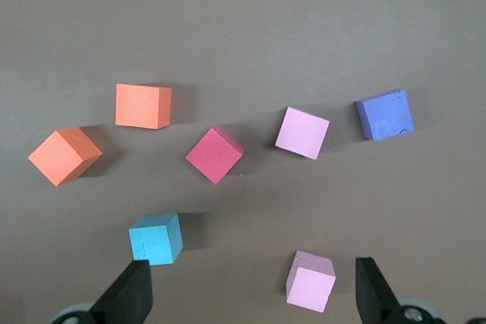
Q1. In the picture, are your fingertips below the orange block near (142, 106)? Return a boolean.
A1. True

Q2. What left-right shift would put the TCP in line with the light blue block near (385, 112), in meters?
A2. Right by 0.167 m

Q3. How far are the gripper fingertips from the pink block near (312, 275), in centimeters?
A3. Approximately 39.1 cm

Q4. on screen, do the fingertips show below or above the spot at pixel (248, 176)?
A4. Below

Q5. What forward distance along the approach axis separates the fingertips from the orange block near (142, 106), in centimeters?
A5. Approximately 34.6 cm

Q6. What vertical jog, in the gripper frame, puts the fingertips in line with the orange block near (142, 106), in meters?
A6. Up by 0.062 m

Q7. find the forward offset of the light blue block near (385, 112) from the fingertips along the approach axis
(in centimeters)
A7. Approximately 33.2 cm

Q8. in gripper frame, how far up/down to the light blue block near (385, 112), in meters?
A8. Up by 0.055 m

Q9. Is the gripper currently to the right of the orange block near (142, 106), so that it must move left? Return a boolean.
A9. True

